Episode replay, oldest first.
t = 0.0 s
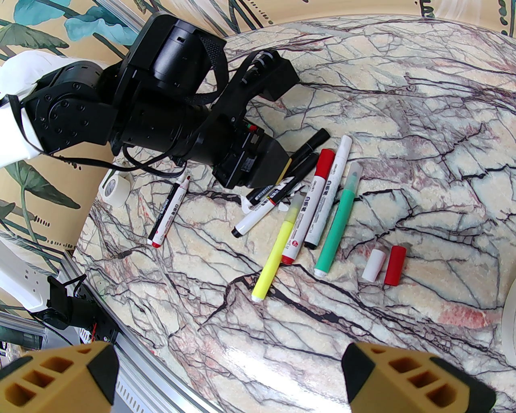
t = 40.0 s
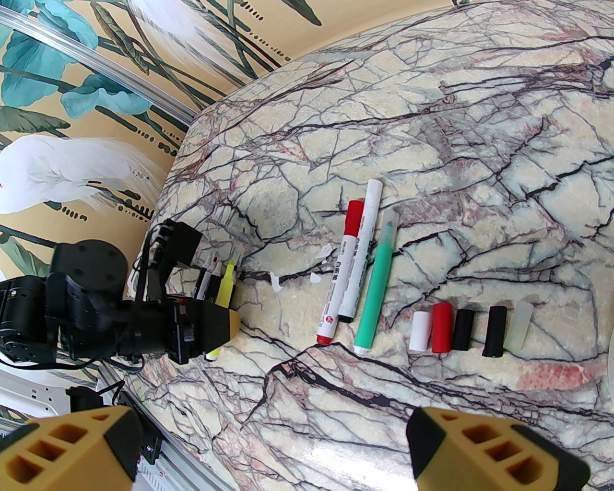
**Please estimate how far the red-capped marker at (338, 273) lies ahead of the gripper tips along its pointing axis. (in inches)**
Approximately 7.8 in

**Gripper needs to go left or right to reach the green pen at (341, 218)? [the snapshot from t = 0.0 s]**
Right

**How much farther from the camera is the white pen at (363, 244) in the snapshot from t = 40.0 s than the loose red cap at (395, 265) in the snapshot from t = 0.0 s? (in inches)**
3.0 in

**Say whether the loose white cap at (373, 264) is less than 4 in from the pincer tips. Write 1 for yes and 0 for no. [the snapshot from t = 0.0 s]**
0

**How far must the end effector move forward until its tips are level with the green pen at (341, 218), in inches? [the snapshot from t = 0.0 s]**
Approximately 7.1 in

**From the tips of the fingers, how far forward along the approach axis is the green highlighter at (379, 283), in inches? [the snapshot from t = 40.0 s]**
Approximately 6.7 in

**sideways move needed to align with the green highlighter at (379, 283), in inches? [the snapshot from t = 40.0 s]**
Right 3.4 in

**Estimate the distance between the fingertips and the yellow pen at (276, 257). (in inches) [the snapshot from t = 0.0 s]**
Approximately 8.5 in

